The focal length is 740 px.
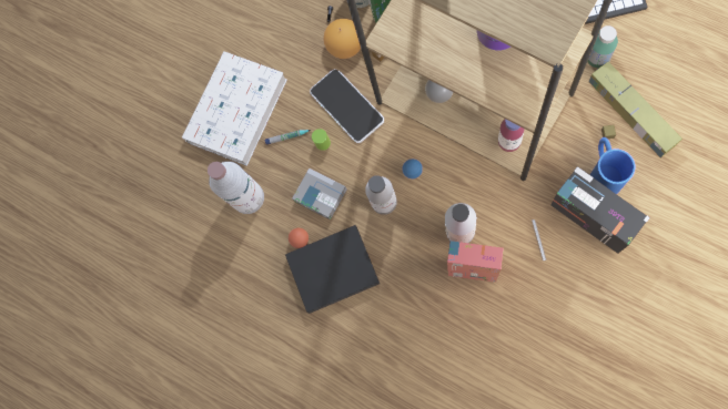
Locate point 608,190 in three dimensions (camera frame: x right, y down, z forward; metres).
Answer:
(0.442, -0.026, 1.327)

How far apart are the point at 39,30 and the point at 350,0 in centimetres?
89.0

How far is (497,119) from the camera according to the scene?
58.04 inches

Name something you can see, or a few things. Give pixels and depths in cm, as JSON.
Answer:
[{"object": "bottle", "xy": [604, 47], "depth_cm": 140.2}, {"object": "phone", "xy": [346, 105], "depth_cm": 152.0}, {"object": "ball", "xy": [297, 237], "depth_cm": 143.6}]

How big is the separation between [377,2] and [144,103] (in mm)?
540

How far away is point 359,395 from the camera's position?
1392 mm

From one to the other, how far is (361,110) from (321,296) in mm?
387

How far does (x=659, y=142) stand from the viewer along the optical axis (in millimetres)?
1390

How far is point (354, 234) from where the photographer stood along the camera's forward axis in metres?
1.437

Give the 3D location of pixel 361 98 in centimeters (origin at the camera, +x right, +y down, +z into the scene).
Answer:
(-0.5, -21.8, 152.0)

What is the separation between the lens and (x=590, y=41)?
4.046ft

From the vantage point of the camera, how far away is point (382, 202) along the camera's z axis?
4.490 feet

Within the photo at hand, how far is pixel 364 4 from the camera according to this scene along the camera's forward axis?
61.52 inches

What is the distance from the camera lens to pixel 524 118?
1.196m

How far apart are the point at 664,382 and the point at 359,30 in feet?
2.718
